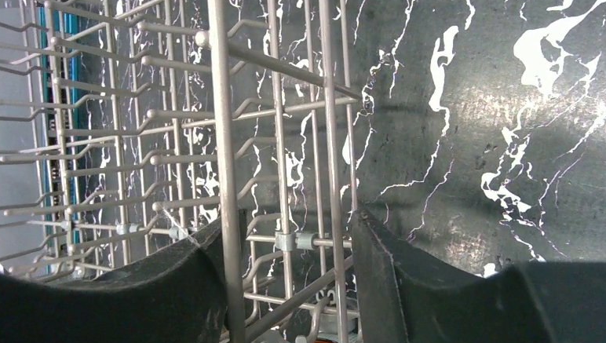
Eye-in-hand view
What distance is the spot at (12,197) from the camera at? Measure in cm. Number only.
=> 55.6
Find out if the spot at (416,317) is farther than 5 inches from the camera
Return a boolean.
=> False
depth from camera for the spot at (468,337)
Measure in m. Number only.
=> 0.044
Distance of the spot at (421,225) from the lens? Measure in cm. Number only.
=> 23.0
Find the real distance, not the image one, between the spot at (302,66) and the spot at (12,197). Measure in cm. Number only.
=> 56.1
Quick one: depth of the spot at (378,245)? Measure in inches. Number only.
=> 3.8
